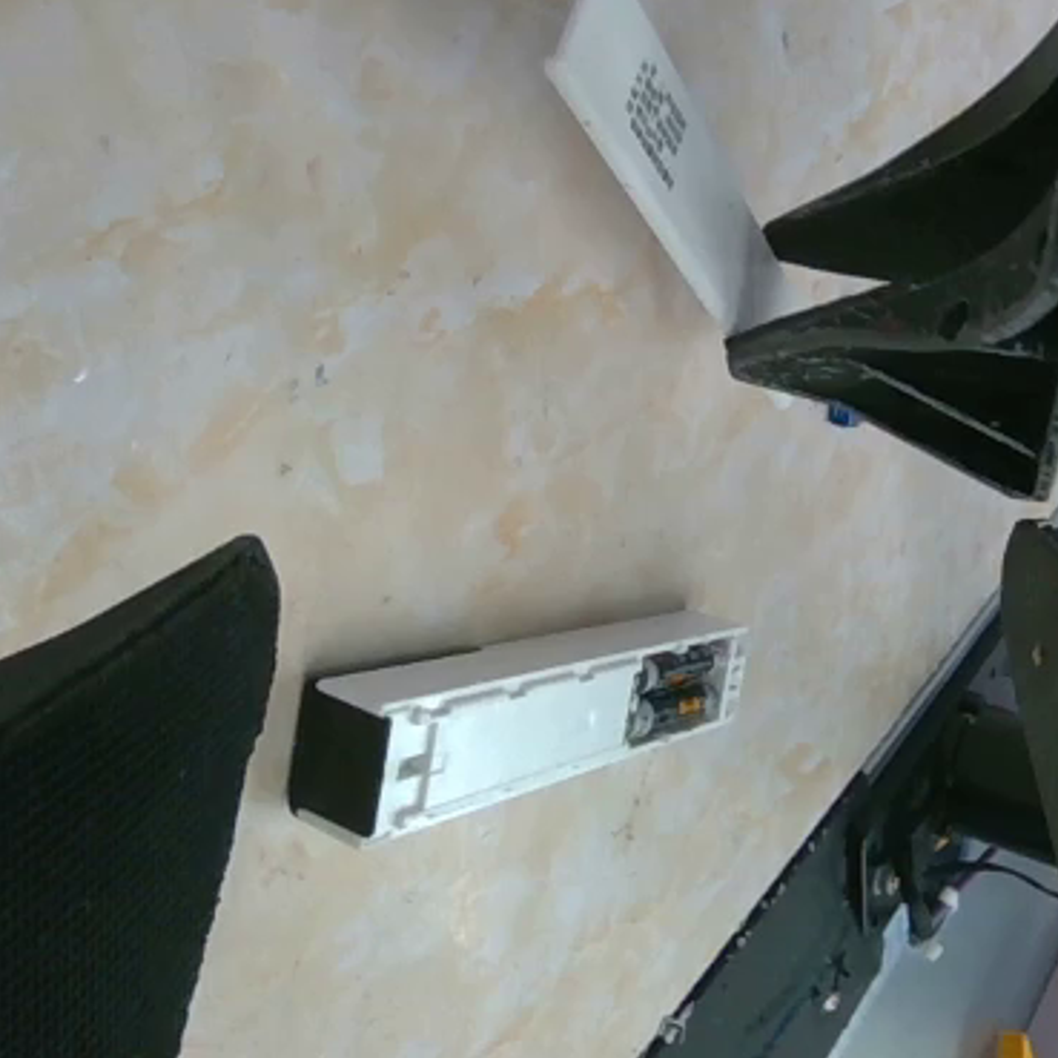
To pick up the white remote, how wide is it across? ~33 millimeters.
